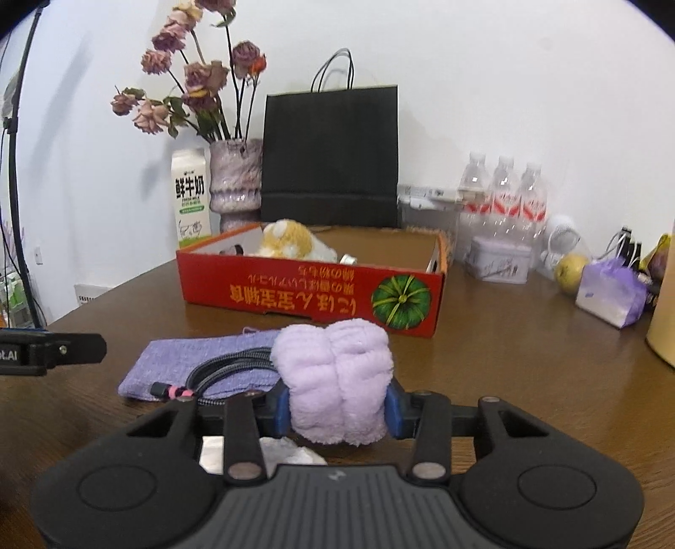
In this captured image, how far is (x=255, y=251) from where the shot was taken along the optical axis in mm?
538

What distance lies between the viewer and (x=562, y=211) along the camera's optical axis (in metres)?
0.527

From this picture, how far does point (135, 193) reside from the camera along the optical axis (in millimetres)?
741

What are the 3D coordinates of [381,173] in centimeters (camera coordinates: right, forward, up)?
(7.2, 49.0, 21.9)

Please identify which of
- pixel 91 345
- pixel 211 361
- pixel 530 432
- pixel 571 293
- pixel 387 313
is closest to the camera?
pixel 530 432

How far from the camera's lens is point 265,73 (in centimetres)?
55.5

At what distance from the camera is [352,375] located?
4.74 inches

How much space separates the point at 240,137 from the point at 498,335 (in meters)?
0.547

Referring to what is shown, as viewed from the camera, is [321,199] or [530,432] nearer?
[530,432]

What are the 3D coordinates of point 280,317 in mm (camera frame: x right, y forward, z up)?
(-65, 351, -14)

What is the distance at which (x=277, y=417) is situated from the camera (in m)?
0.094

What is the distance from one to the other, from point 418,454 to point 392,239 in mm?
466

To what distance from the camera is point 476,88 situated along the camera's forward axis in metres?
0.479

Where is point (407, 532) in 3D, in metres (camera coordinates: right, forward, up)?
(0.011, 0.040, -0.037)

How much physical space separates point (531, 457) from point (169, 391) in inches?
8.45

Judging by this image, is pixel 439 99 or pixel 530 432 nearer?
pixel 530 432

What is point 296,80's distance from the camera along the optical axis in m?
0.552

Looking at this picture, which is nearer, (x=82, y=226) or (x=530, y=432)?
(x=530, y=432)

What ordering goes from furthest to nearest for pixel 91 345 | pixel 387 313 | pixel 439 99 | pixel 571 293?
pixel 439 99 → pixel 571 293 → pixel 387 313 → pixel 91 345

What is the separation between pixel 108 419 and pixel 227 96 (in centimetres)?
69.7

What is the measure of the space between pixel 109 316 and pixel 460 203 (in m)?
0.552

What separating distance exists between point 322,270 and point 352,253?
22.8 centimetres

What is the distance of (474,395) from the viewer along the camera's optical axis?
0.225 metres
